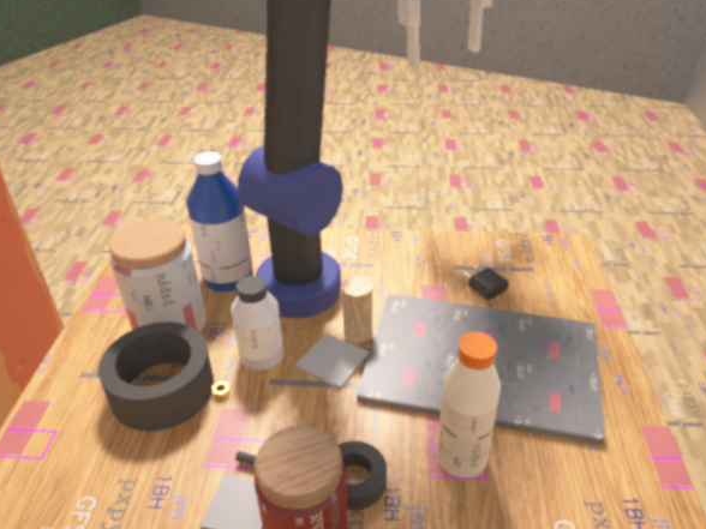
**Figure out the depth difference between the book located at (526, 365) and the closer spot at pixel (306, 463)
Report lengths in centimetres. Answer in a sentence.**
The range offset of the book located at (526, 365) beyond the spot at pixel (306, 463) is 22.9 centimeters.

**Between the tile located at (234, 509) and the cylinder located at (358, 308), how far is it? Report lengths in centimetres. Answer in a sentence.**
The distance of the cylinder located at (358, 308) from the tile located at (234, 509) is about 24.0 centimeters.

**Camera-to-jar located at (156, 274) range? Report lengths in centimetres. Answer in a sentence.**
The z-distance from the camera to the jar located at (156, 274) is 64.4 centimeters.

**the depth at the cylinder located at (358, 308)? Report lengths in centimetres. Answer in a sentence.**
The cylinder located at (358, 308) sits 68.2 centimeters from the camera.

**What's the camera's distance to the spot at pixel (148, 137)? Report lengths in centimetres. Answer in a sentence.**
The z-distance from the camera to the spot at pixel (148, 137) is 275.1 centimeters.

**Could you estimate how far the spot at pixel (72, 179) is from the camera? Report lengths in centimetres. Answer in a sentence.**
The spot at pixel (72, 179) has a depth from the camera of 246.2 centimeters.

